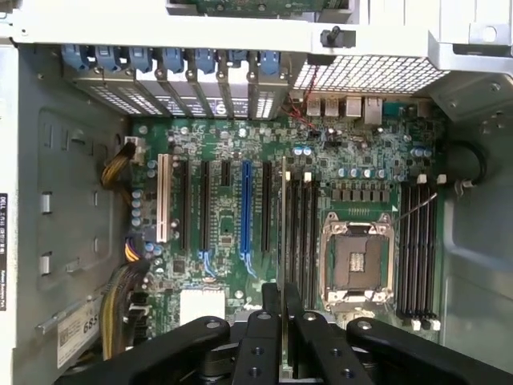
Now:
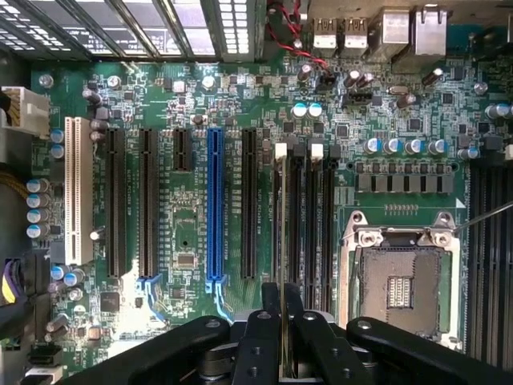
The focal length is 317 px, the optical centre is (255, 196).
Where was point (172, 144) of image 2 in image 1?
[220, 170]
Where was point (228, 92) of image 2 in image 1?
[254, 138]
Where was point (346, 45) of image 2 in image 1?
[326, 114]
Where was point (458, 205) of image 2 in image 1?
[393, 209]
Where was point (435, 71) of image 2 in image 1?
[378, 129]
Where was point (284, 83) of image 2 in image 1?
[288, 133]
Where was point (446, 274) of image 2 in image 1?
[385, 251]
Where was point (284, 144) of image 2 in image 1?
[289, 172]
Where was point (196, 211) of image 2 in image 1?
[233, 211]
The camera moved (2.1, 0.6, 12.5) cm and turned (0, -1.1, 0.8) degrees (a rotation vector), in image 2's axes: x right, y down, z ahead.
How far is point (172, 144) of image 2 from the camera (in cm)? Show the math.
In image 1: (220, 170)
Lens distortion: small
Without the rotation = (220, 170) rotated by (0, 1.1, -0.8) degrees = (226, 170)
Disparity in x = 226 - 172 = 54 px
Pixels from centre = 226 - 255 = -29 px
Depth = (focal length × move right - pixels from centre × move ahead) / disparity = (317 × 2.1 - (-29) × 12.5) / 54 = (665.7 - (-362.5)) / 54 = 1028.2 / 54 = 19.0 cm
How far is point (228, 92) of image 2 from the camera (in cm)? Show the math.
In image 1: (254, 138)
Lens distortion: small
Without the rotation = (254, 138) rotated by (0, 1.1, -0.8) degrees = (259, 138)
Disparity in y = 138 - 92 = 46 px
Pixels from centre = 138 - 196 = -58 px
Depth = (focal length × move down - pixels from centre × move ahead) / disparity = (317 × 0.6 - (-58) × 12.5) / 46 = (190.2 - (-725)) / 46 = 915.2 / 46 = 19.9 cm
